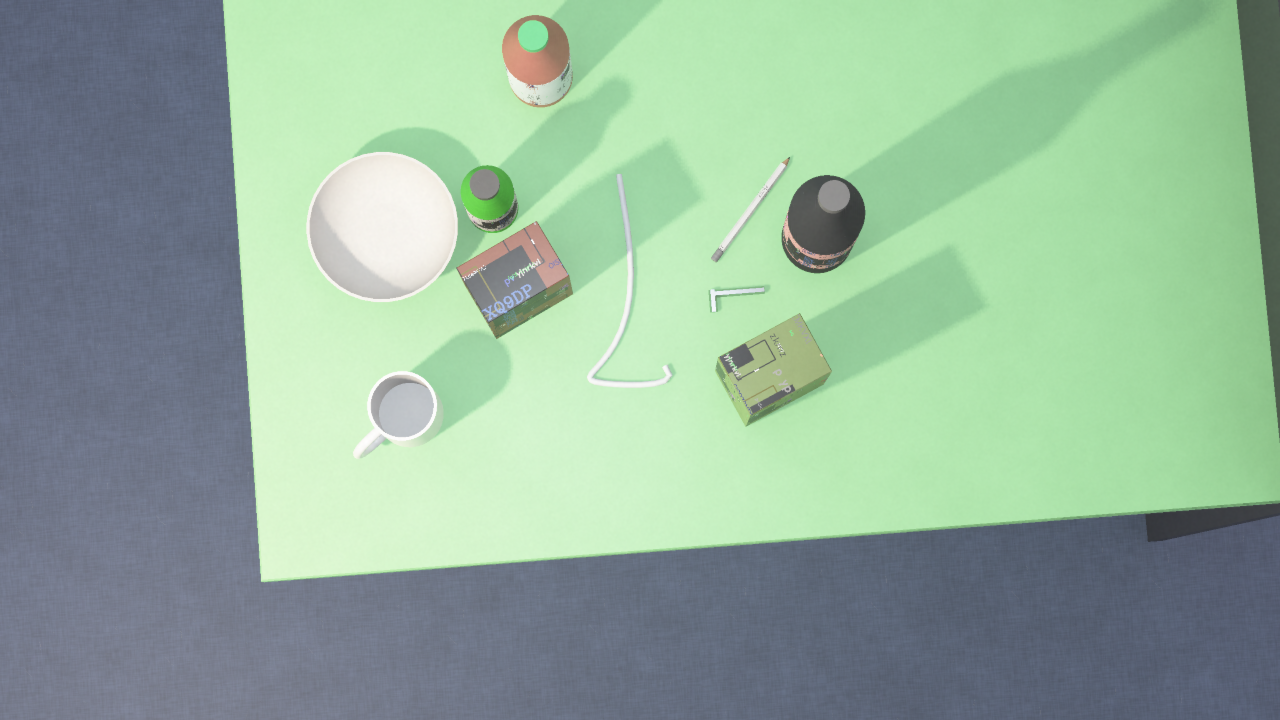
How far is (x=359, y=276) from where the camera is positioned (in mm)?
3215

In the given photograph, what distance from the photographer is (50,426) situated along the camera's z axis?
161.94 inches

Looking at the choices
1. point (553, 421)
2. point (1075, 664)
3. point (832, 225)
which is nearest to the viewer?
point (832, 225)

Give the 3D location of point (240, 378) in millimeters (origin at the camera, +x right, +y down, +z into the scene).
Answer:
(-539, 25, 4119)

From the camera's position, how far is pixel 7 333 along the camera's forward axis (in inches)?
162.42

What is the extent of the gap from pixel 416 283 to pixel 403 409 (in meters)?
0.133

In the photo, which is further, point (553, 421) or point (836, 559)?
point (836, 559)

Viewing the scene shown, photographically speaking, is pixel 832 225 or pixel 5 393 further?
pixel 5 393

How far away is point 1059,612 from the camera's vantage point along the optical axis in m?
4.085

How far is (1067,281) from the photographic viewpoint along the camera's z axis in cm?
322.6

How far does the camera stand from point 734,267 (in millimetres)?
3229

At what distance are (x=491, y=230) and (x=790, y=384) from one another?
37.7 centimetres

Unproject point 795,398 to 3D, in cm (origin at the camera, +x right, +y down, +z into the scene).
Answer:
(16.2, 4.0, 318.9)

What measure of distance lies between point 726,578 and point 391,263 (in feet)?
3.357

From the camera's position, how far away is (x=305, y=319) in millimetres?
3225

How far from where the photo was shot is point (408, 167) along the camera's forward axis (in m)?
3.207

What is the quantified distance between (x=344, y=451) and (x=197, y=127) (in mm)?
1067
